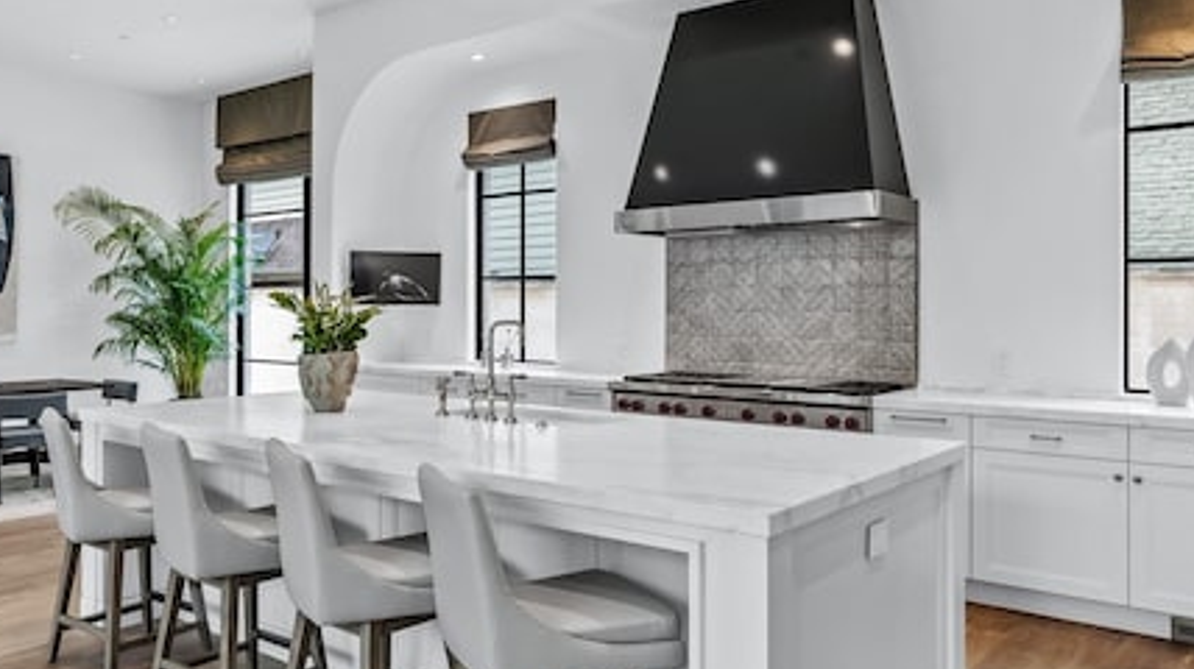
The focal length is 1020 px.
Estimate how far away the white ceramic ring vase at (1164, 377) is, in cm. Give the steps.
Endpoints: (1166, 339), (1172, 407)
Actual size ≈ 28.1 cm
Apparent size = √((1172 − 1166)² + (407 − 339)²) = 68 px
Distance = focal length × actual size / apparent size = 1020 × 28.1 / 68 = 421.5 cm
